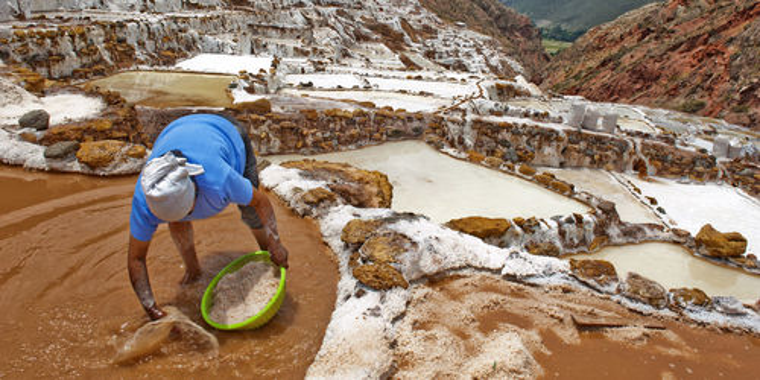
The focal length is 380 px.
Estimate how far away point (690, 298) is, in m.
3.402
